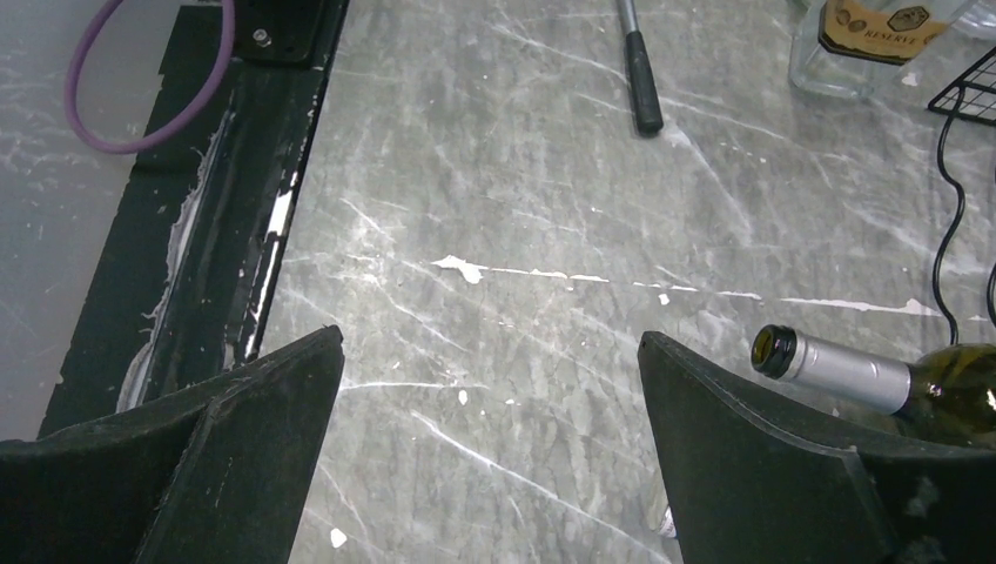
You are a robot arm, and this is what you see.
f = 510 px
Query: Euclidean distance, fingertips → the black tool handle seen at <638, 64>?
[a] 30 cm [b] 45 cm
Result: [a] 30 cm
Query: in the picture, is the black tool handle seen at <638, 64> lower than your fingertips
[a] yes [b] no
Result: [b] no
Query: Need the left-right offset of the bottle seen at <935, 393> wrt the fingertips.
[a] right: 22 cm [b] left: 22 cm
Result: [a] right: 22 cm
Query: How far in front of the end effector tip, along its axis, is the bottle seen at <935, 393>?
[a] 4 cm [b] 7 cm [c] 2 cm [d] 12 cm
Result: [a] 4 cm
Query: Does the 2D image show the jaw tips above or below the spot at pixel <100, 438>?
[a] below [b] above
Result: [b] above
